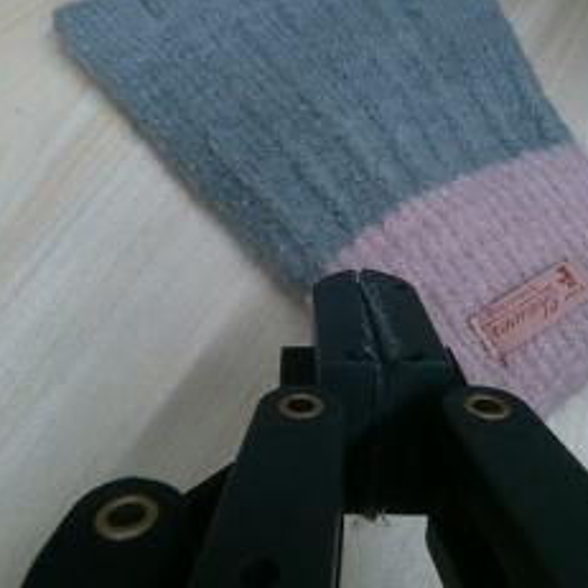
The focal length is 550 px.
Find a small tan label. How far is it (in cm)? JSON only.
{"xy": [533, 311], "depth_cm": 13.1}
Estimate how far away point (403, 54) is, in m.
0.154
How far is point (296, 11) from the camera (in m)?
0.155
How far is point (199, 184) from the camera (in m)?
0.137
